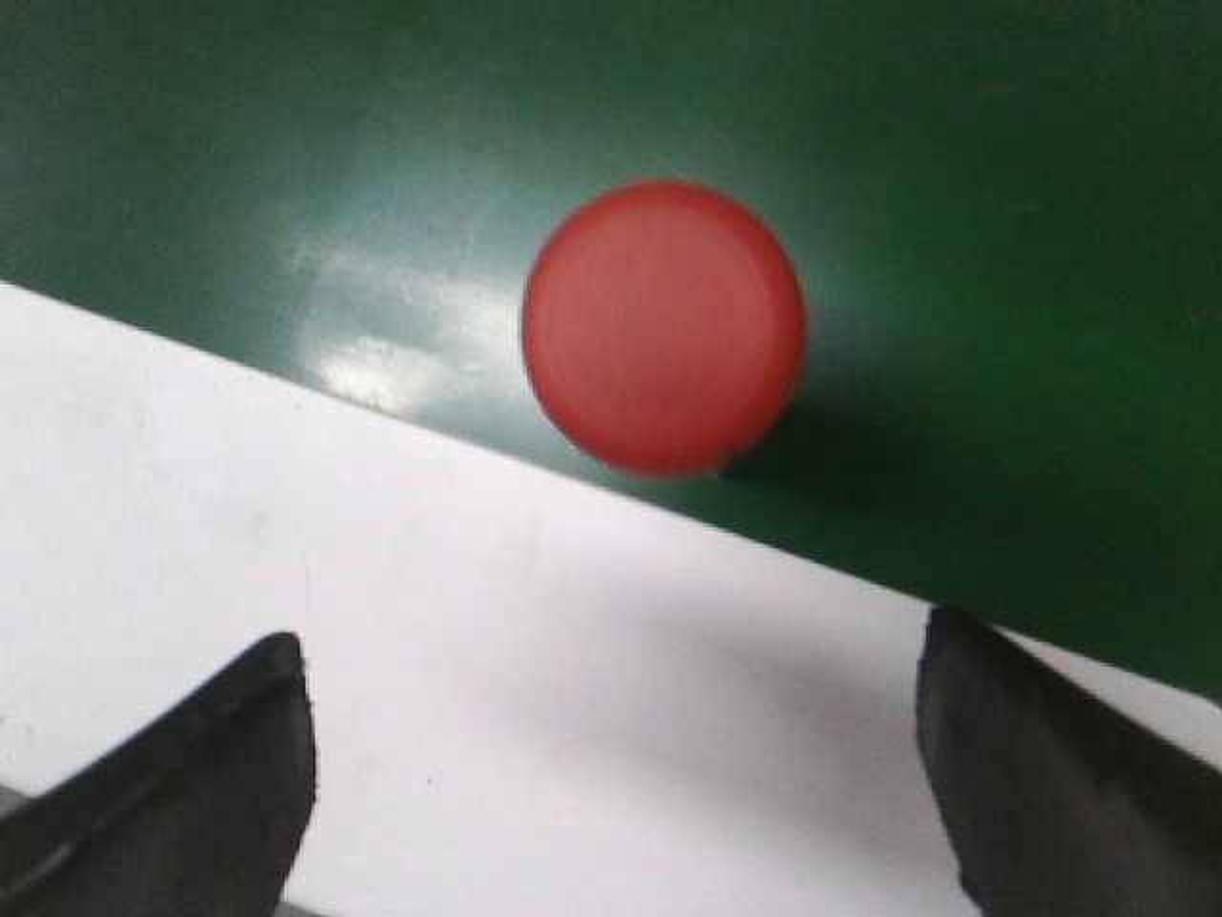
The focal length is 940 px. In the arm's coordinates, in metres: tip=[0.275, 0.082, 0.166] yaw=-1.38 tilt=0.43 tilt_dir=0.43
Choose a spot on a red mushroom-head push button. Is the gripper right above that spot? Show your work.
Red mushroom-head push button: pixel (667, 325)
Where the gripper would land: (682, 581)
Error right in the image ~ 0.008 m
Error up in the image ~ 0.040 m
Image right, in the arm's axes = (cos(yaw), sin(yaw)) = (cos(-1.38), sin(-1.38)) = (0.190, -0.982)
Image up, in the arm's axes = (-sin(yaw), cos(yaw)) = (0.982, 0.190)
Move = error right * image right + error up * image up = 0.008 * (0.190, -0.982) + 0.040 * (0.982, 0.190) = (0.041, 0.000) m
Target = tip + move = (0.275, 0.082) + (0.041, 0.000) = (0.316, 0.082) m
Length of the move = sqrt(0.041**2 + 0.000**2) = 0.041 m
Lined up (within 0.02 m)? 0.041 >= 0.02, so no
